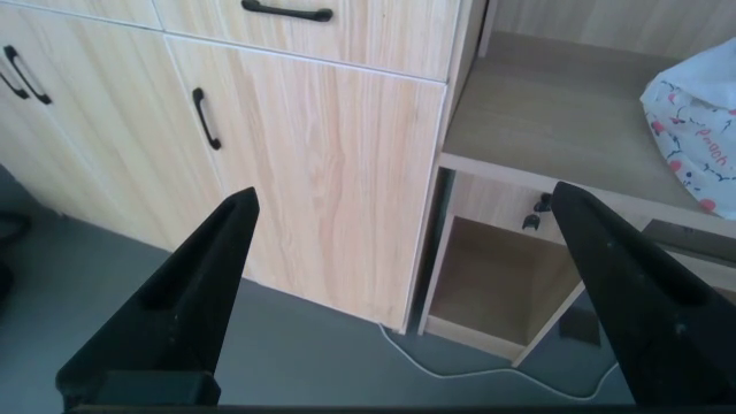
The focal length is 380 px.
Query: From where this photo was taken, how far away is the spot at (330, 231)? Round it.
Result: 31 inches
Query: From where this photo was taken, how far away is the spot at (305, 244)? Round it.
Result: 34 inches
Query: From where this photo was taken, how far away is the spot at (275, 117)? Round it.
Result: 24 inches
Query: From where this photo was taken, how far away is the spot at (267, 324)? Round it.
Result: 44 inches
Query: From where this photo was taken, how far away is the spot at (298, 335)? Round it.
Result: 43 inches
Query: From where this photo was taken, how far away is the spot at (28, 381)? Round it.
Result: 40 inches
